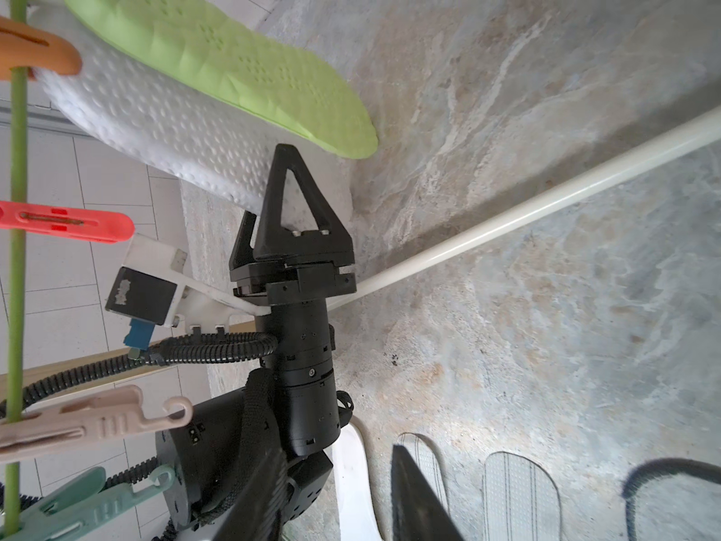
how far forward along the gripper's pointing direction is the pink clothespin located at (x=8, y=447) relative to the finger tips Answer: 1.5 centimeters
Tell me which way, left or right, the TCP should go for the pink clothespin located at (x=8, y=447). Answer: left
